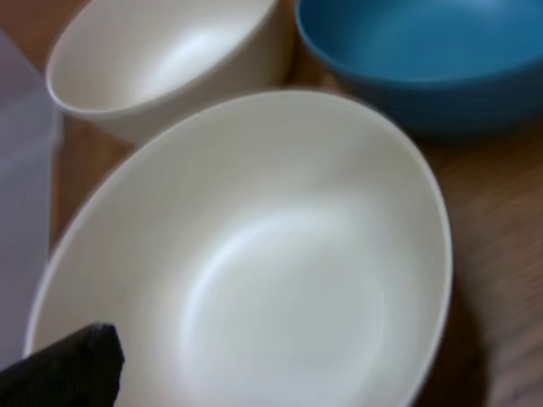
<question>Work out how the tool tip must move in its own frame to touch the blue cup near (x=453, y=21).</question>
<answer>3.0 in right / 1.8 in up / 8.9 in forward</answer>
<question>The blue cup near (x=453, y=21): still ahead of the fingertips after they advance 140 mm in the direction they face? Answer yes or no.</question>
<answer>Yes</answer>
